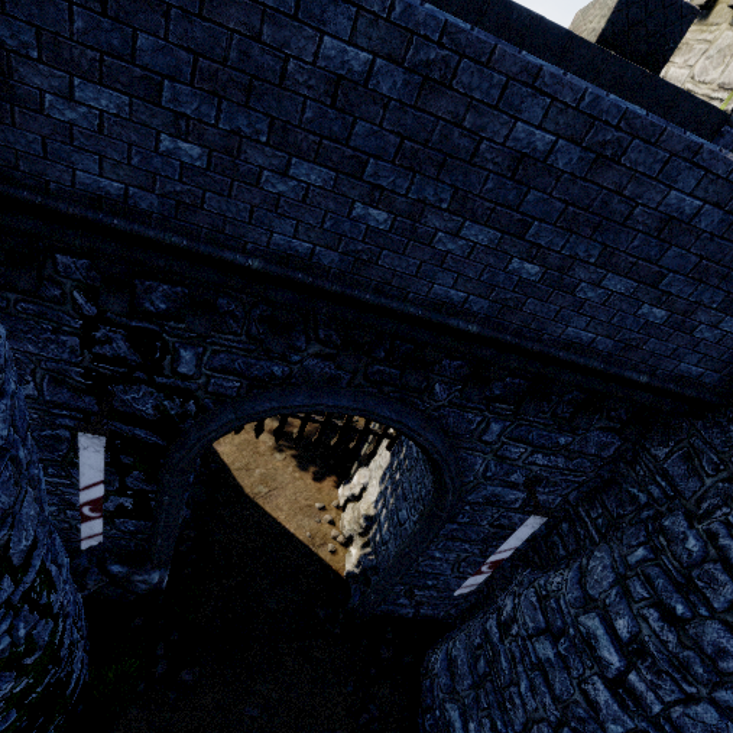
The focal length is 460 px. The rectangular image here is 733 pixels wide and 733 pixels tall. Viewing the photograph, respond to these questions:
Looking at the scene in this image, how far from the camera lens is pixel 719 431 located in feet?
23.0

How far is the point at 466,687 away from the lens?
9339 millimetres

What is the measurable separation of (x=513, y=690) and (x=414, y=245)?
8.02 meters

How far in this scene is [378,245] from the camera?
509cm

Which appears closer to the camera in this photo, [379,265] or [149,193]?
[149,193]

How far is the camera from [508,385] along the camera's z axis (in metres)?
7.11

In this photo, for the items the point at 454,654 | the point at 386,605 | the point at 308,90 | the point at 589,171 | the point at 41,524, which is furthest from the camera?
the point at 386,605

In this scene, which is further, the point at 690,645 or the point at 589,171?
the point at 690,645

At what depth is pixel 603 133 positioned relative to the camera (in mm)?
4669

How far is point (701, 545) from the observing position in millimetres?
6455

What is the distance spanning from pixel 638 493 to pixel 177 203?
323 inches

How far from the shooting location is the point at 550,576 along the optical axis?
28.2ft

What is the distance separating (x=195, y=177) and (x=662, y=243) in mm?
5025

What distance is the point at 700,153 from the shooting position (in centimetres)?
487

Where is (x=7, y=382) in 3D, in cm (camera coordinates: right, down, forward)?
(-351, 16, 437)

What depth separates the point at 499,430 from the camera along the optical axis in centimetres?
768

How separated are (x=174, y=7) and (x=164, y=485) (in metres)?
6.31

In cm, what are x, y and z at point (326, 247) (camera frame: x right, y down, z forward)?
(-44, -125, 505)

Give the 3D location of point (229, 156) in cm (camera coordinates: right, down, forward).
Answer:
(-129, -194, 444)

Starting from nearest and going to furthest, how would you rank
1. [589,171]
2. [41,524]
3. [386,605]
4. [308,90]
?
[308,90]
[589,171]
[41,524]
[386,605]

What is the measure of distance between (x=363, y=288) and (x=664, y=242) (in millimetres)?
3371

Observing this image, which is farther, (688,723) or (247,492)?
(247,492)

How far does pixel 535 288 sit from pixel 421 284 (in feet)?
4.47
